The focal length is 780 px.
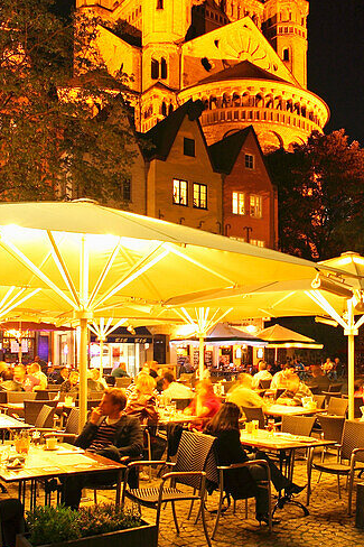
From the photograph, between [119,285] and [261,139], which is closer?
[119,285]

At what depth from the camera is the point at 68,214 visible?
7.54 meters

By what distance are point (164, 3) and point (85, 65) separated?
2063 inches

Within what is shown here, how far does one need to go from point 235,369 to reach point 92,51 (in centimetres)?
1494

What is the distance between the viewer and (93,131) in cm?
2677

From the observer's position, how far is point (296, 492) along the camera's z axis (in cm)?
1105

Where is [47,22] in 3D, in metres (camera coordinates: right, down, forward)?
(-4.38, -8.06, 24.69)

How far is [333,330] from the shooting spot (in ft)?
137

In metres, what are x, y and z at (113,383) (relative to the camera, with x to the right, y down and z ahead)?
(-1.81, 2.90, 22.16)

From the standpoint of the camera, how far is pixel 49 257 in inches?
380

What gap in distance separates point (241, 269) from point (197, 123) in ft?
125

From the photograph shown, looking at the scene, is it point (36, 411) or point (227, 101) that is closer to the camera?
point (36, 411)

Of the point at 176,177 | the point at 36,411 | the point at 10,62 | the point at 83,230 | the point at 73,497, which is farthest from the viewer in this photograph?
the point at 176,177

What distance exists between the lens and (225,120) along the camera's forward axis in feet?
223

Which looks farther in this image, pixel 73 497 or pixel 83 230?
pixel 73 497

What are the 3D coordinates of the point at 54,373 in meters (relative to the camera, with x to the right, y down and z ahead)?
(-4.18, 3.21, 27.27)

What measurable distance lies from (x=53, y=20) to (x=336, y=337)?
24.0 metres

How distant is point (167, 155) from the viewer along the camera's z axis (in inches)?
1716

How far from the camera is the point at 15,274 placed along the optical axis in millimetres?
10957

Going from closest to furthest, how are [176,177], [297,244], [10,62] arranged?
[10,62]
[176,177]
[297,244]

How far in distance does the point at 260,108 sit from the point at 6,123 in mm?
45350

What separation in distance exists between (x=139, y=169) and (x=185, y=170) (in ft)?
12.2

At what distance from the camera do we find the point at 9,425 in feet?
41.8
